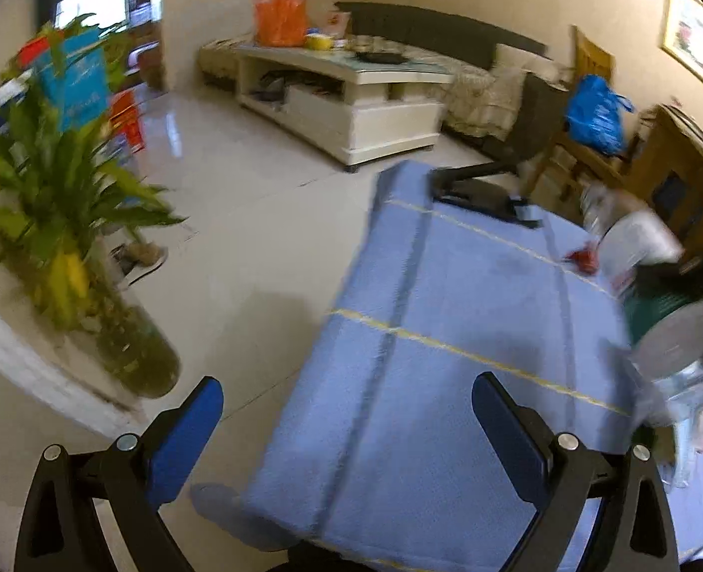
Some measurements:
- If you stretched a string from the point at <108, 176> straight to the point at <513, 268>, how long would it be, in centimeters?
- About 48.8cm.
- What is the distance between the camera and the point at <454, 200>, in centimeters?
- About 32.8cm.
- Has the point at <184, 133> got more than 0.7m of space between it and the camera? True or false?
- True.
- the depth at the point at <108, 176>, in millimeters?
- About 282mm.
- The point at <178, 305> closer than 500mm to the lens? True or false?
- False.
